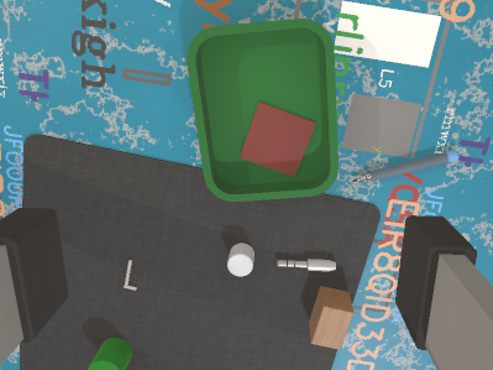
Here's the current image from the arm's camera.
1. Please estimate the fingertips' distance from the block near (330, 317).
31.8 cm.
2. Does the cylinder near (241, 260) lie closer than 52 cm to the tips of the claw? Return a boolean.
true
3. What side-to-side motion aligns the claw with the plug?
About 4.5 cm to the right.
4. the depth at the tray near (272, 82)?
Somewhere near 36.4 cm.
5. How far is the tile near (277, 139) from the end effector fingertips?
roughly 27.2 cm
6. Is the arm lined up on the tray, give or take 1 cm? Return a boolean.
false
